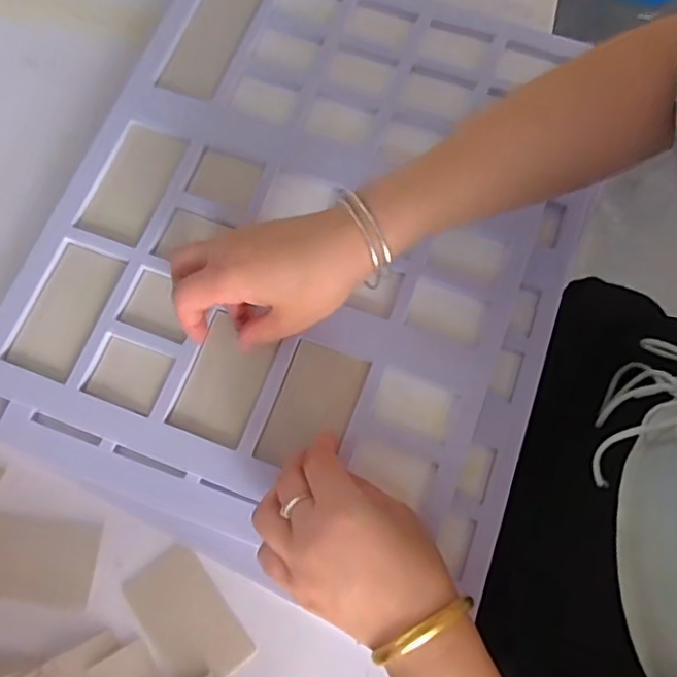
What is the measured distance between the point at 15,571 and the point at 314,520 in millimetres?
245

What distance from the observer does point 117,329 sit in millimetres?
441

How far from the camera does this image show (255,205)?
0.471 m

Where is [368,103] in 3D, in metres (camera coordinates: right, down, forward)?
(0.024, -0.190, 0.497)

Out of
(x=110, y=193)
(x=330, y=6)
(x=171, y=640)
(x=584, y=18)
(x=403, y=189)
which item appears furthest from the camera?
(x=584, y=18)

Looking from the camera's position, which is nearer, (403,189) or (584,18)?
(403,189)

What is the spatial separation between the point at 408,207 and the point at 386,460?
0.564 feet

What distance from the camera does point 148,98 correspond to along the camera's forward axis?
499 mm

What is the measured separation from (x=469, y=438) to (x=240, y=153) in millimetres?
278

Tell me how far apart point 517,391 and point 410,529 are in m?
0.147

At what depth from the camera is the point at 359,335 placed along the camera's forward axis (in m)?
0.438

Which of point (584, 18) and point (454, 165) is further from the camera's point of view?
point (584, 18)

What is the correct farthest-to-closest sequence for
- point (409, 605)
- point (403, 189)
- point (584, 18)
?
point (584, 18)
point (403, 189)
point (409, 605)

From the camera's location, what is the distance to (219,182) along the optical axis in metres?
0.477

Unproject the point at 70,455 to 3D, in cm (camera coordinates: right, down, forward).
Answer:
(-18.6, 8.1, 42.6)

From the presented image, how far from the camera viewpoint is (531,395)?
43.5cm

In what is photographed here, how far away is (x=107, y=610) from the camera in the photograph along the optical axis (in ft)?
1.393

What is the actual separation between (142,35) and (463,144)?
14.15 inches

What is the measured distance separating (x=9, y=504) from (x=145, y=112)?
0.319 meters

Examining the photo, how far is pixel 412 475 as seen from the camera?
16.52 inches

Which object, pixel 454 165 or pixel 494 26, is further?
pixel 494 26

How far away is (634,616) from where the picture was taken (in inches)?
15.15

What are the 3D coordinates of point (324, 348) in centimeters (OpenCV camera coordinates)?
(-1.0, 0.7, 43.6)
